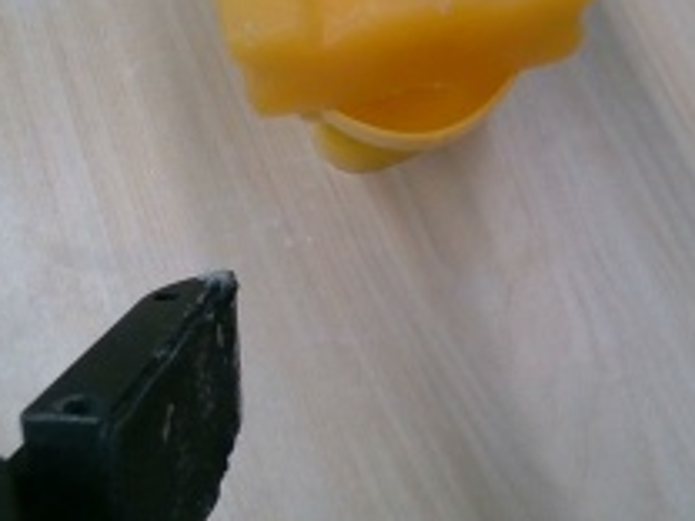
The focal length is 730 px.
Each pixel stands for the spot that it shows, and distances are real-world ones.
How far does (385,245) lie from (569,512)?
8.6 centimetres

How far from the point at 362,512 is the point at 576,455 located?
5.8 cm

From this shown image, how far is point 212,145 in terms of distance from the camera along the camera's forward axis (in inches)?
8.57

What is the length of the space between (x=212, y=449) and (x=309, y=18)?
78 mm

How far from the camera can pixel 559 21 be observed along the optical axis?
13.7cm

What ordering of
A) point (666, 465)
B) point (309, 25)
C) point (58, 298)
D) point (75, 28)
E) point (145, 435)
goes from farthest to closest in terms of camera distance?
point (75, 28), point (58, 298), point (666, 465), point (309, 25), point (145, 435)

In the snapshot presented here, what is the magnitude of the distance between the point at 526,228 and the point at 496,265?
14 millimetres

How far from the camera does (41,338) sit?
205 mm

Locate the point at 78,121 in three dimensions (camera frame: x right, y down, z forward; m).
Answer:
(-0.078, -0.041, 0.223)

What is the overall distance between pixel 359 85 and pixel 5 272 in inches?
4.87

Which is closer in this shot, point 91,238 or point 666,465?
point 666,465

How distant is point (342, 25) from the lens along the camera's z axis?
0.430 feet

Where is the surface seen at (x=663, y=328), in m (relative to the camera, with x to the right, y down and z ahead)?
(0.087, 0.019, 0.193)

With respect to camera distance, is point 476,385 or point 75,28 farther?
point 75,28

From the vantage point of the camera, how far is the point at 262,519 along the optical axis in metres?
0.188

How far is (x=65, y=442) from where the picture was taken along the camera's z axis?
0.066m

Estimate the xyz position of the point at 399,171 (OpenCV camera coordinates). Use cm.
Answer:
(1.6, -2.6, 21.1)

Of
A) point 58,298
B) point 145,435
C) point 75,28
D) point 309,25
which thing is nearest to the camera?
point 145,435

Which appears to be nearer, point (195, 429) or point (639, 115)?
point (195, 429)

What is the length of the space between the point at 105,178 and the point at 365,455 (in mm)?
109

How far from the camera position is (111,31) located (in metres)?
0.230

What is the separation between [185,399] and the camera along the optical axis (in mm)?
82

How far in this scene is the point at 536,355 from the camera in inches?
7.63
